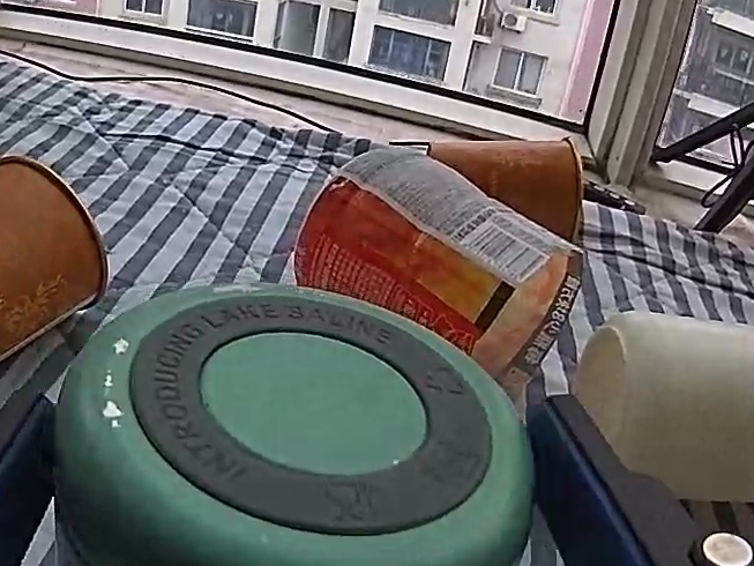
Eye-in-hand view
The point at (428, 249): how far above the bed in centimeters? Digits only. 6.6
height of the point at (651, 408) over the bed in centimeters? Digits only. 4.7
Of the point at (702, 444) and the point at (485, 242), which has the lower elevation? point at (702, 444)
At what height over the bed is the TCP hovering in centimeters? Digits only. 10.0
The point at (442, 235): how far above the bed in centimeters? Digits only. 7.1
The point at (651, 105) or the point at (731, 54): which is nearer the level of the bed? point at (651, 105)
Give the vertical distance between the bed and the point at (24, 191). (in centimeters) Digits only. 6.3
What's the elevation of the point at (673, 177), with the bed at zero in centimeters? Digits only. 0.0
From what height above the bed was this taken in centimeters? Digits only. 19.1
